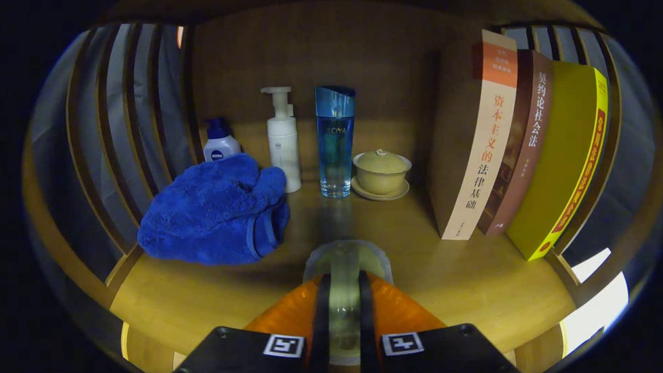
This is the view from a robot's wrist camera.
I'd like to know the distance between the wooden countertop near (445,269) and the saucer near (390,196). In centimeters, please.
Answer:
15.1 cm.
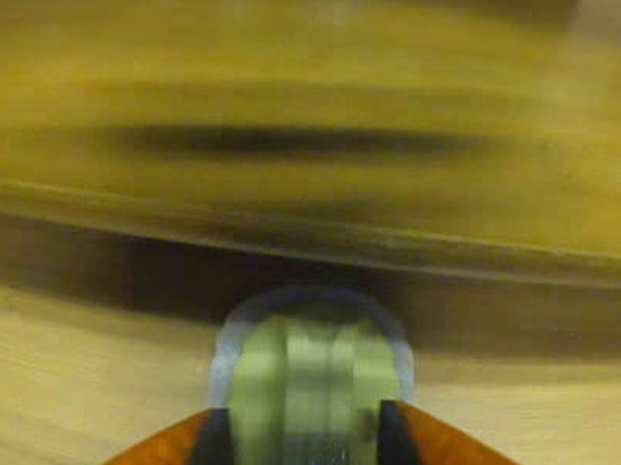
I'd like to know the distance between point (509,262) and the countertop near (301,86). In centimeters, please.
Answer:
7.2 cm.
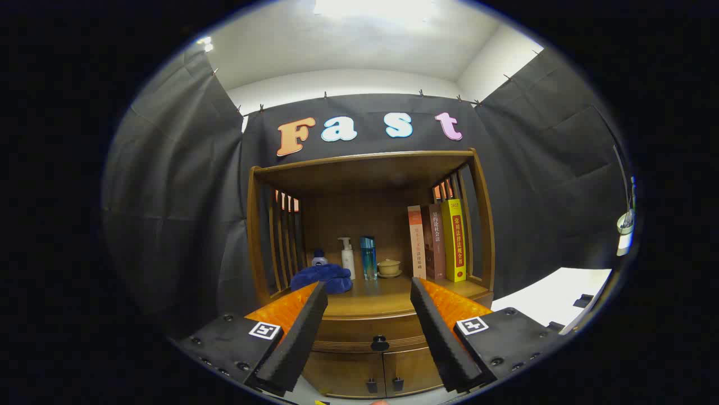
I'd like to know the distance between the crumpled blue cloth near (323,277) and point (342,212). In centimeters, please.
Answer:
33.3 cm.
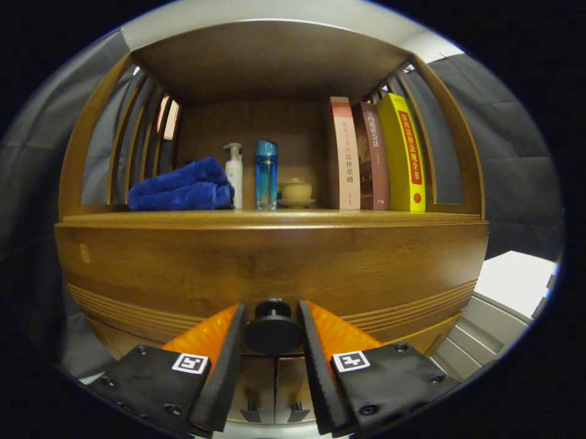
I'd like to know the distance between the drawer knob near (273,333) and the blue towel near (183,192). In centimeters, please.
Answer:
27.7 cm.
